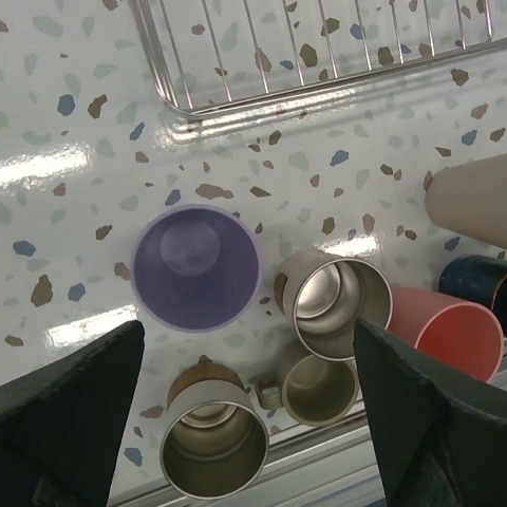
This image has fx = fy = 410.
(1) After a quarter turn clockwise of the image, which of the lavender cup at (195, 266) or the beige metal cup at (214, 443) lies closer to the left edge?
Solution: the beige metal cup
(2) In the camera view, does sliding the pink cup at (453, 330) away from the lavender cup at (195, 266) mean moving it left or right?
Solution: right
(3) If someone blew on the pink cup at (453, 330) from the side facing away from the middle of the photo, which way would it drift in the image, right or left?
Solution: left
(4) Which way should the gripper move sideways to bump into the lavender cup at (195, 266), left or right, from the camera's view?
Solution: left
